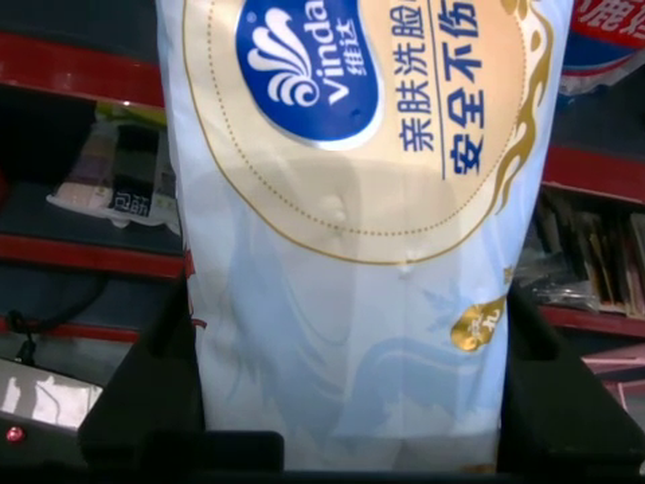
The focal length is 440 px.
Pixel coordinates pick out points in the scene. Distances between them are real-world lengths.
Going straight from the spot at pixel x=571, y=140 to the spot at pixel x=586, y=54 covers 3.1 in.
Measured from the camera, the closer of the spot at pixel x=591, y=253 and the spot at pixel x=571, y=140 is the spot at pixel x=571, y=140.
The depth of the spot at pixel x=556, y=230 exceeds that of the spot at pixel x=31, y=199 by 8.2 in.
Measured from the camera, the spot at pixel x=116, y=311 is 40.0 in away.
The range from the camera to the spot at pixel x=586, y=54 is 15.7 in.
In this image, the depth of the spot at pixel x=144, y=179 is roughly 27.3 in.
